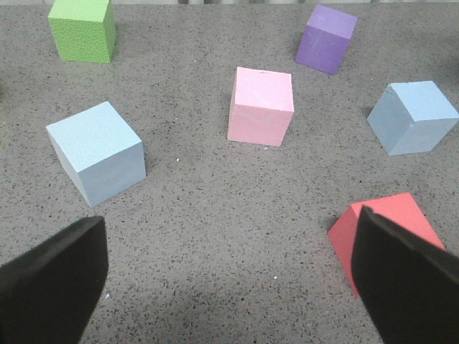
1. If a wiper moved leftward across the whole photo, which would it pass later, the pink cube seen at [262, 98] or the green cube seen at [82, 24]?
the green cube
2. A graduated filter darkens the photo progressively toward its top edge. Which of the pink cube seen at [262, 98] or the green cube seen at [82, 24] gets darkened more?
the green cube
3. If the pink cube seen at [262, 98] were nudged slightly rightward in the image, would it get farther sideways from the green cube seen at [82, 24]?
yes
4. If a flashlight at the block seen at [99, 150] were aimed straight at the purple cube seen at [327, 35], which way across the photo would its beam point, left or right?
right
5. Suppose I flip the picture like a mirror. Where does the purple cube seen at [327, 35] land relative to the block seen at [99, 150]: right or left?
left
